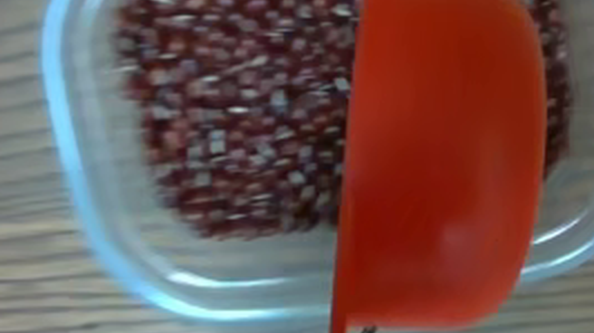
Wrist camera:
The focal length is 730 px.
The camera depth at point (56, 108) is 0.19 metres.
Comparing point (14, 18) with point (271, 1), the nearer to the camera is point (271, 1).
The depth of point (139, 240) is 0.21 metres.
